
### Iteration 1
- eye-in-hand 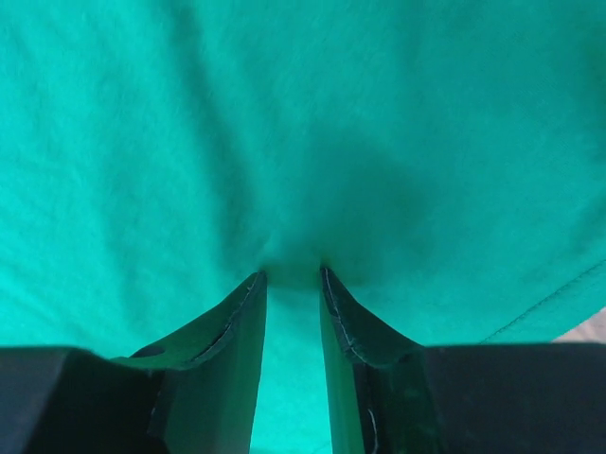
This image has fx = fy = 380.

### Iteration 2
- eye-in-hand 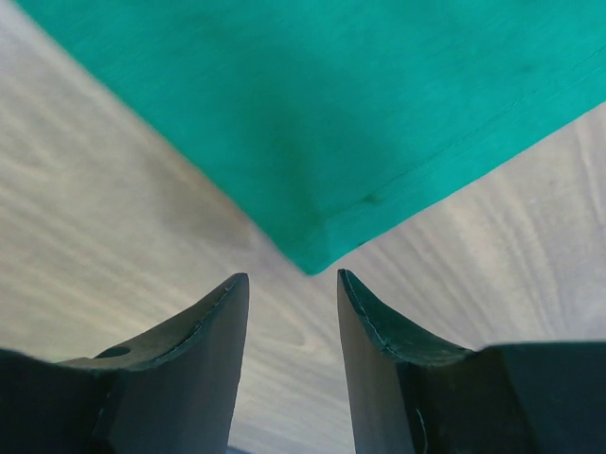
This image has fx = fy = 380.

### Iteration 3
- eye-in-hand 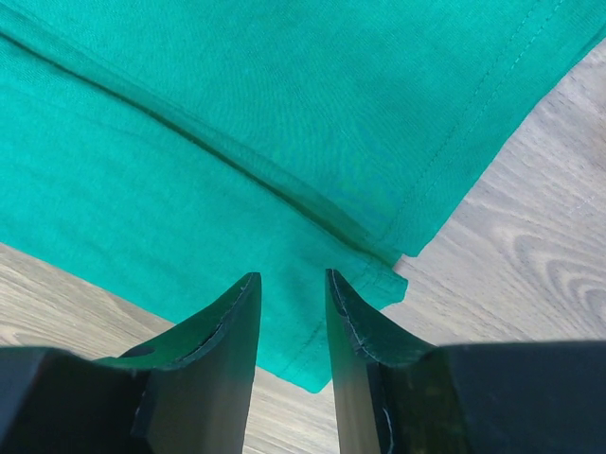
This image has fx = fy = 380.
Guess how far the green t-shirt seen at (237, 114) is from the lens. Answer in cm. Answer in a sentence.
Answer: The green t-shirt seen at (237, 114) has a depth from the camera of 14.7 centimetres.
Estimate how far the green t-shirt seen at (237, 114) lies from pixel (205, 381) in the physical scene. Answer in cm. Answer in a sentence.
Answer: The distance from pixel (205, 381) to the green t-shirt seen at (237, 114) is 10.7 centimetres.
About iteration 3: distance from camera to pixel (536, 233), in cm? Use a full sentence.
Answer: The distance between the camera and pixel (536, 233) comes out to 16.6 centimetres.
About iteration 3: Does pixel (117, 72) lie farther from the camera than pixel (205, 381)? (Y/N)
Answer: Y
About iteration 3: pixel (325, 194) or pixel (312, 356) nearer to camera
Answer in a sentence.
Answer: Comparing pixel (325, 194) and pixel (312, 356), the smaller distance from the camera belongs to pixel (325, 194).
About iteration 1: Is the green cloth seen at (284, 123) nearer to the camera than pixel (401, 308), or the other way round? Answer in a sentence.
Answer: Looking at pixel (401, 308) and the green cloth seen at (284, 123), what sits nearer the lens is the green cloth seen at (284, 123).
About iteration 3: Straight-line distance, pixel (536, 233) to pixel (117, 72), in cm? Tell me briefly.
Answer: The distance from pixel (536, 233) to pixel (117, 72) is 18.8 centimetres.
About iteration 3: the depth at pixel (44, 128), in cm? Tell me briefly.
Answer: The camera sees pixel (44, 128) at a depth of 15.8 centimetres.
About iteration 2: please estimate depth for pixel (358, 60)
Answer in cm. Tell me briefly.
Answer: The range from the camera to pixel (358, 60) is 12.1 centimetres.
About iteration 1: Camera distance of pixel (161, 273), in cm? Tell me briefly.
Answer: The depth of pixel (161, 273) is 16.6 centimetres.
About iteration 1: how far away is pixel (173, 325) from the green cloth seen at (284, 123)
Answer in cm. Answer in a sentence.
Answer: The distance separating the green cloth seen at (284, 123) and pixel (173, 325) is roughly 11.2 centimetres.
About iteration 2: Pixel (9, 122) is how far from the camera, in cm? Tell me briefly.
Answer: Pixel (9, 122) sits 11.7 centimetres from the camera.
